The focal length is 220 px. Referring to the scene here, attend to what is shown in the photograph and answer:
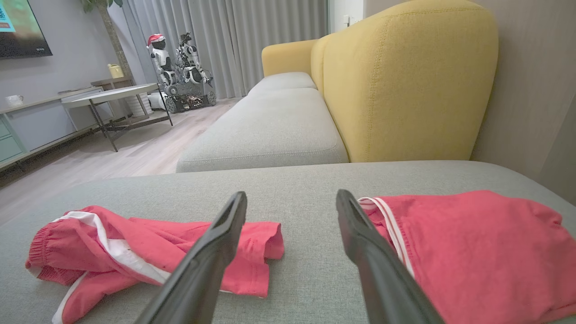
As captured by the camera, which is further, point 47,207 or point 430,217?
point 47,207

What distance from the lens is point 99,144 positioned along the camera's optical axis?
2.210 metres

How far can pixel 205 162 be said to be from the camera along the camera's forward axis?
2.255 ft

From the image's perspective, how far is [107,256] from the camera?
234mm

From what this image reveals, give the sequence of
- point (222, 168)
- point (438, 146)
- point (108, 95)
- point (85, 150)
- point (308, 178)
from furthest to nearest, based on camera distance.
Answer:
point (85, 150) → point (108, 95) → point (222, 168) → point (438, 146) → point (308, 178)

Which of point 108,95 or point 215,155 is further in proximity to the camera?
point 108,95

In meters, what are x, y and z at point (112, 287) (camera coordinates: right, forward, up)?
(-0.186, 0.227, -0.114)

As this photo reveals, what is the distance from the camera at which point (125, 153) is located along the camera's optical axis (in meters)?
1.843

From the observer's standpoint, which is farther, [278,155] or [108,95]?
[108,95]

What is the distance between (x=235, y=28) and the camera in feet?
10.698

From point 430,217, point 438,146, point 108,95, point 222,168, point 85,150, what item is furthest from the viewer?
point 85,150

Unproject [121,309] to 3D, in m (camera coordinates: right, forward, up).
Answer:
(-0.183, 0.236, -0.143)

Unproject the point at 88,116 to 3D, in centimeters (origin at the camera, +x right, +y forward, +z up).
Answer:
(-209.4, 225.5, 67.1)

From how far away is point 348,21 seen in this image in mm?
1975

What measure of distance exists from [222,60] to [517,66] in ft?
12.373

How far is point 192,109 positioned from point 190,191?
3.195m

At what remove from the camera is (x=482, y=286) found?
19.3cm

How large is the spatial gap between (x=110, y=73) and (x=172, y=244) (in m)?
3.434

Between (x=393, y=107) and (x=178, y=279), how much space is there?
0.581 metres

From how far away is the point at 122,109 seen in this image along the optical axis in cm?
303.3

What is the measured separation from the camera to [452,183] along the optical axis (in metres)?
0.376

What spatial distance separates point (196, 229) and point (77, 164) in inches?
87.62

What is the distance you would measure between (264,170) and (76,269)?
33.8cm
